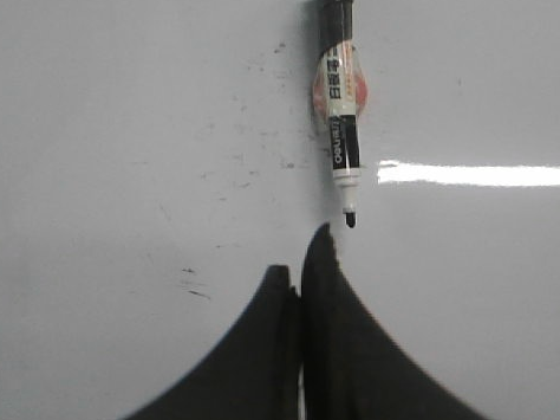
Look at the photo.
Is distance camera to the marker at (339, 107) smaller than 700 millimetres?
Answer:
Yes.
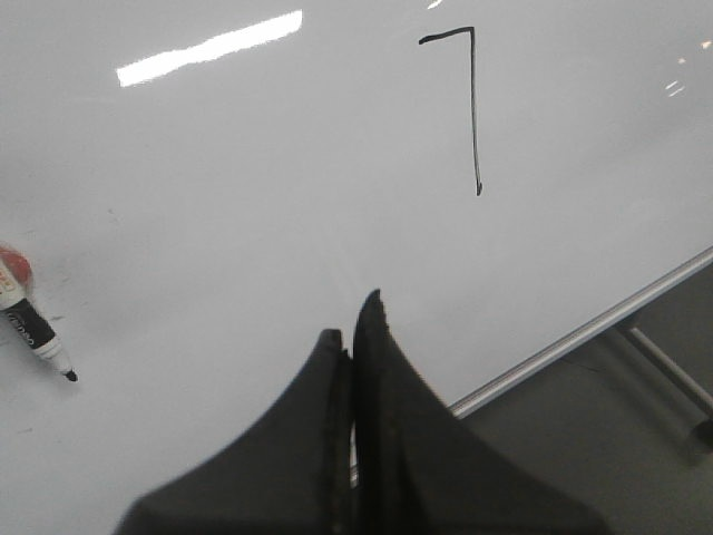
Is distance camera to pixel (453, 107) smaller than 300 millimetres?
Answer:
No.
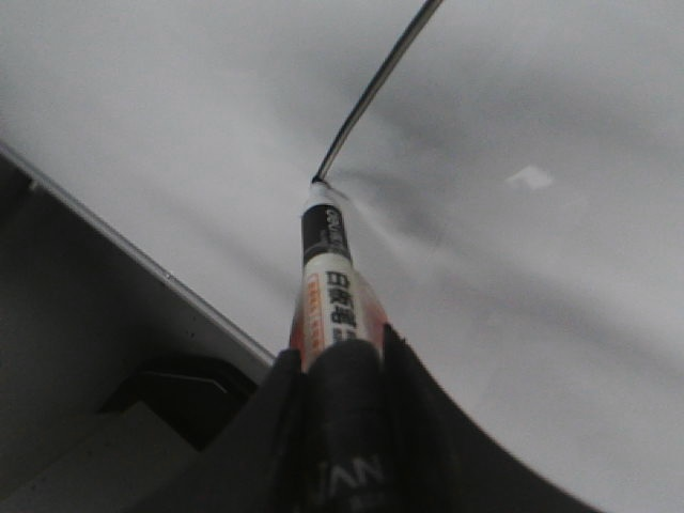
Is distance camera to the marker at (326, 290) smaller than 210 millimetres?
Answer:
Yes.
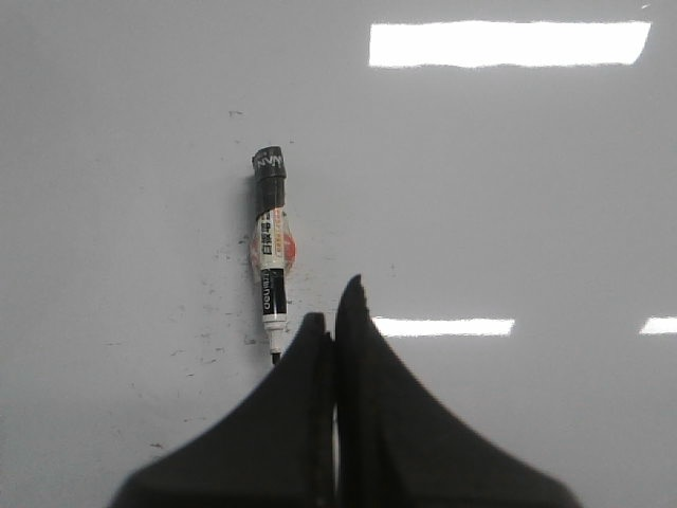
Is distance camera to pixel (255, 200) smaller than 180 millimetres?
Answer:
No.
